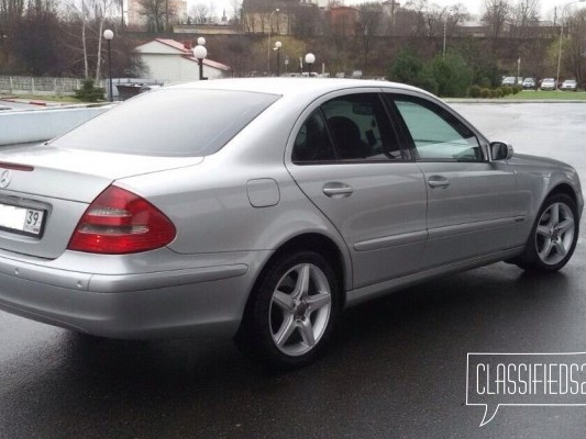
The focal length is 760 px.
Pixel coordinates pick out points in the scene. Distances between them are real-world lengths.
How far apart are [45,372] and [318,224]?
167 centimetres

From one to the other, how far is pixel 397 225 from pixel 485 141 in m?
1.33

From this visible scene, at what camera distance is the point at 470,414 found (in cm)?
363

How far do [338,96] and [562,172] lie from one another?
8.23 ft

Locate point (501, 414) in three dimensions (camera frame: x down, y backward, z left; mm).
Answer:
(935, -3646, -1001)

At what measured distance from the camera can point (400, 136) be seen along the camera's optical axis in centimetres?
475

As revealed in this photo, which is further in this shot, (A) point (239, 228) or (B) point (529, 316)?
(B) point (529, 316)

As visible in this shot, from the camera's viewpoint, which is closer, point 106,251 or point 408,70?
point 106,251

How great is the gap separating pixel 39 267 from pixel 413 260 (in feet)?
7.43

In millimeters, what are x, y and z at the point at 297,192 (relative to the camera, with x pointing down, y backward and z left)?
(-140, -3979, -23)

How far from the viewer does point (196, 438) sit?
336 centimetres

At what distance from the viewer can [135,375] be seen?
4095 mm

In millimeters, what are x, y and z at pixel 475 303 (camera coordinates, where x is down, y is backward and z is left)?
(599, -5424, -1300)

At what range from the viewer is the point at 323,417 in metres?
3.58

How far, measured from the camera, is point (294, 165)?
4051 mm

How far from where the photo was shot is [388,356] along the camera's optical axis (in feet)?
14.4

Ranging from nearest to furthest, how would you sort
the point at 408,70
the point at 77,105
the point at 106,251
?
the point at 106,251 < the point at 77,105 < the point at 408,70

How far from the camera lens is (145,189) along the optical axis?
348 cm

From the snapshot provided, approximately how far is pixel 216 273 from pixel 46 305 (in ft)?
2.56

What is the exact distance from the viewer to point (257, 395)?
3833 mm

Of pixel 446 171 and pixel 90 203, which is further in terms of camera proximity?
pixel 446 171

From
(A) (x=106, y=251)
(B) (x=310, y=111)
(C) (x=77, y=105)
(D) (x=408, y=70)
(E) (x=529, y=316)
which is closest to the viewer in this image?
(A) (x=106, y=251)

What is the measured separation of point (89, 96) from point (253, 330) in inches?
1738
